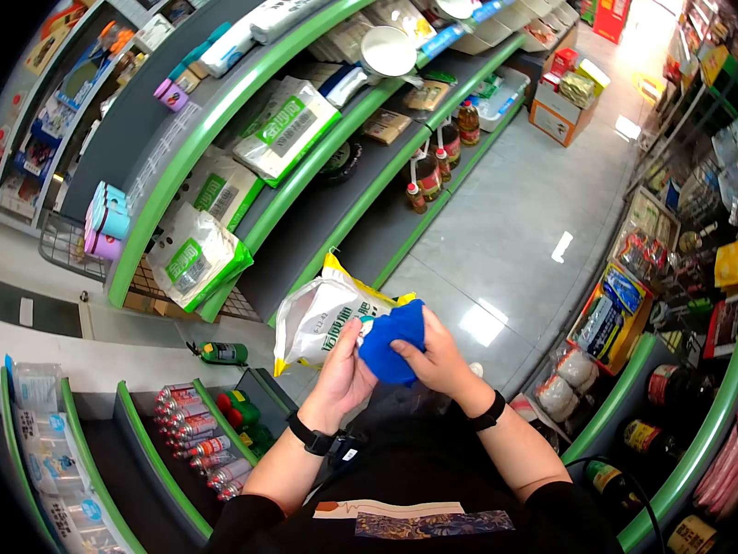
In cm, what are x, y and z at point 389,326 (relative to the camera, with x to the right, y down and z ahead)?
(2.4, 5.8, 32.7)

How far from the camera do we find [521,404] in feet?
2.764

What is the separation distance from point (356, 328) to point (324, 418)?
12.9 cm

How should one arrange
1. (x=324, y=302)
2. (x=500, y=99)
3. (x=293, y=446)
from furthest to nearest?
1. (x=500, y=99)
2. (x=324, y=302)
3. (x=293, y=446)

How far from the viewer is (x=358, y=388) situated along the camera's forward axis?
36.8 cm

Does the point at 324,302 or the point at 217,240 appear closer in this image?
the point at 217,240

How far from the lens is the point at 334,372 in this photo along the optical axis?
347 mm

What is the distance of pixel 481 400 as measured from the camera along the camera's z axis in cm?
32.1

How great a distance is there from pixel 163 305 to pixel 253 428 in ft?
2.653

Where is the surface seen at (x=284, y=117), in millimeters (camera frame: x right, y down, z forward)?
(-189, -344, 529)

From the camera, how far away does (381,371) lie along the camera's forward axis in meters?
0.335

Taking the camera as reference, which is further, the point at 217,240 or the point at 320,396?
the point at 217,240

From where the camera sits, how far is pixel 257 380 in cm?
134.3

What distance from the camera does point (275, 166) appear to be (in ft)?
1.874

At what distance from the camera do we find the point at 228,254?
55.9 centimetres

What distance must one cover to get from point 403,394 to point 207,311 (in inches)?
20.00

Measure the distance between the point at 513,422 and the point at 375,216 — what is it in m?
1.062

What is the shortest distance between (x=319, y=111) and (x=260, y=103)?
0.157 metres

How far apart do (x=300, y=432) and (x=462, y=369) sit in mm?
230

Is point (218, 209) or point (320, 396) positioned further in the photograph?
point (218, 209)

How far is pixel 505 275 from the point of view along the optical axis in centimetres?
124.4

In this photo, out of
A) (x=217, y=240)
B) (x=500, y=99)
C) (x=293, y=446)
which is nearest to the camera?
(x=293, y=446)

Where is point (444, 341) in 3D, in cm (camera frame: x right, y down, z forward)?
(9.2, 8.0, 33.8)
